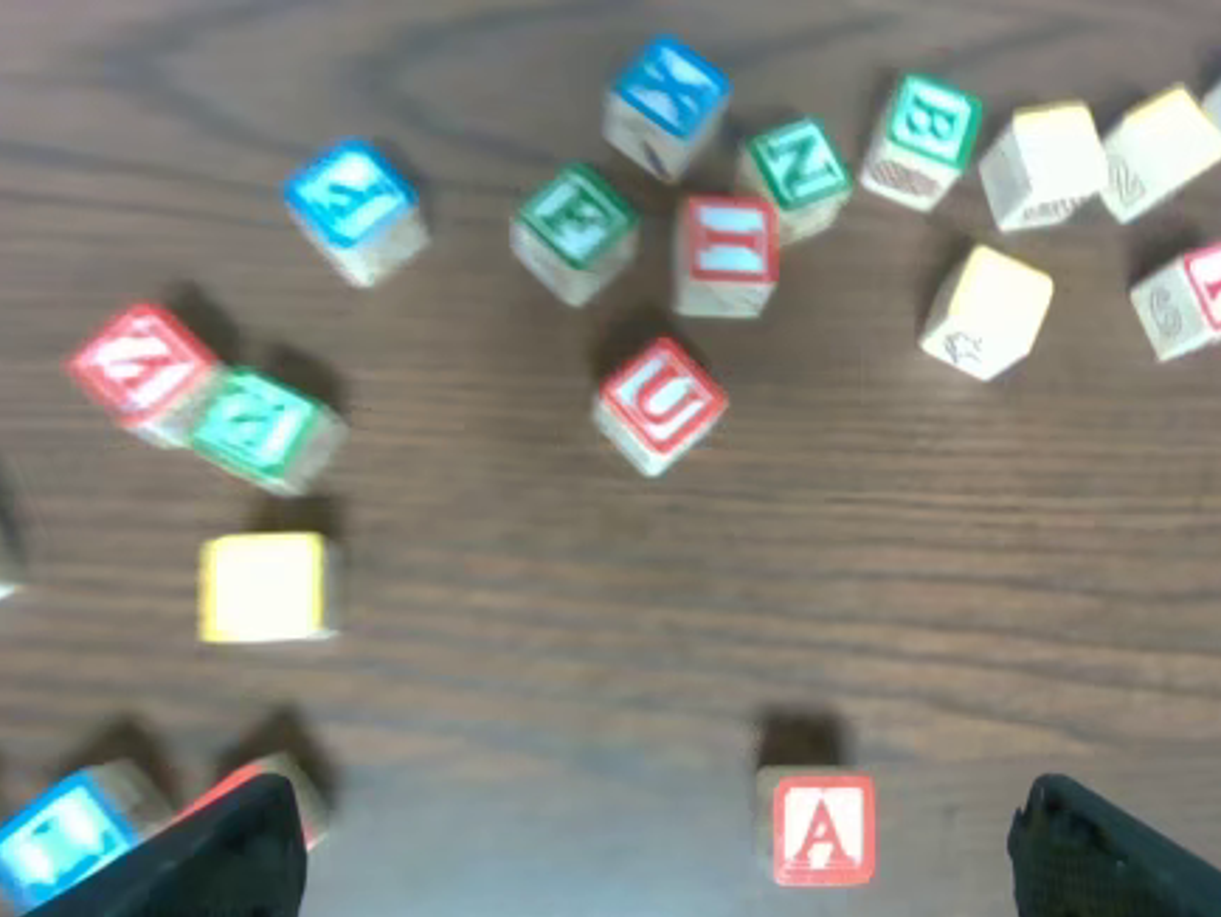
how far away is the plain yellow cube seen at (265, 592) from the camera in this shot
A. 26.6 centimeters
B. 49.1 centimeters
A. 26.6 centimeters
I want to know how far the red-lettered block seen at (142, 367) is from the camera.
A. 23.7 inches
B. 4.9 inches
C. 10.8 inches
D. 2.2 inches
C. 10.8 inches
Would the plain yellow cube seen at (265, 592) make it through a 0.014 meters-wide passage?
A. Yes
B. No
B. No
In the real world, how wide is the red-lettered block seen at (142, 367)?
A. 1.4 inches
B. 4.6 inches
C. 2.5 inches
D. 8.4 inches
A. 1.4 inches
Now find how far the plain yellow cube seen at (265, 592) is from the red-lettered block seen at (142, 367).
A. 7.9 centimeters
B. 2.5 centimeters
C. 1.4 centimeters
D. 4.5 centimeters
A. 7.9 centimeters
